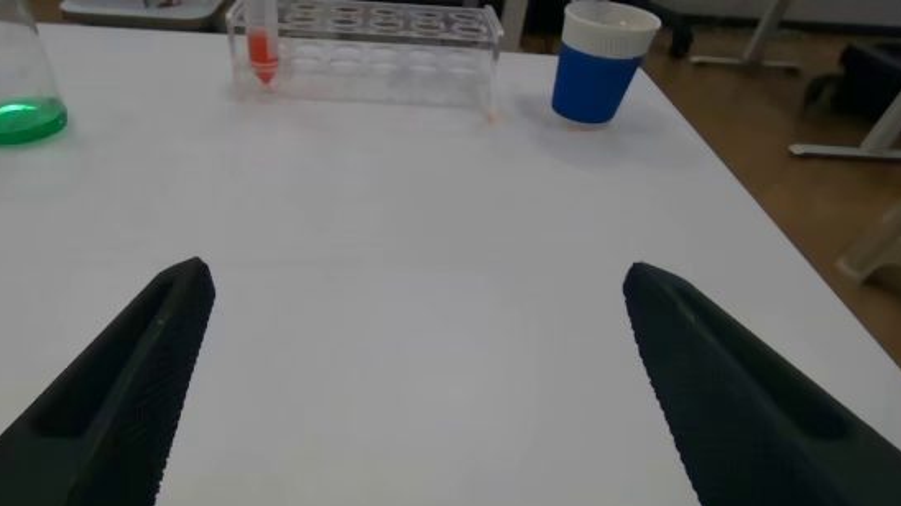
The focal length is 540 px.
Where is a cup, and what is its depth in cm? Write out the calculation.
Position in the image: (607, 30)
Edges: (560, 57), (636, 68)
Apparent size = √((636 − 560)² + (68 − 57)²) = 77 px
Actual size ≈ 6.4 cm
Depth = focal length × actual size / apparent size = 540 × 6.4 / 77 = 44.9 cm
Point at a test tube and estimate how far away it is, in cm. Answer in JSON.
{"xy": [268, 59], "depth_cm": 48.2}
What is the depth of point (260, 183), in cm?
40.3
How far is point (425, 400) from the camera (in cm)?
27.0
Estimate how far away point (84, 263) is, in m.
0.328
